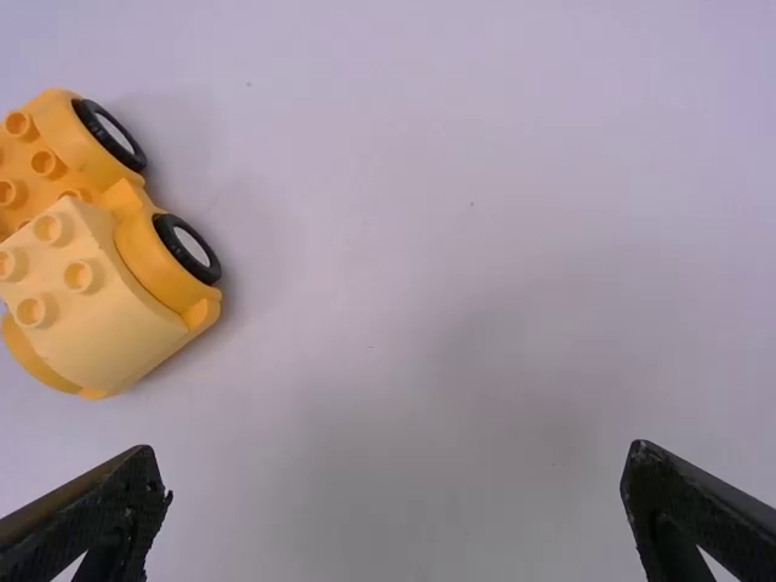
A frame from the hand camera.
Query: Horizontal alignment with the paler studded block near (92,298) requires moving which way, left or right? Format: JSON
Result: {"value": "left"}
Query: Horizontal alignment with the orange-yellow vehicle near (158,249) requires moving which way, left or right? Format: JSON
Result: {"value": "left"}
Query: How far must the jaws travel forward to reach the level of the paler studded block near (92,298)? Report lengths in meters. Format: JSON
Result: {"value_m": 0.04}
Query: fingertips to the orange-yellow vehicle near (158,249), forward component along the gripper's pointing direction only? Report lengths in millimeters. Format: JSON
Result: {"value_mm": 57}
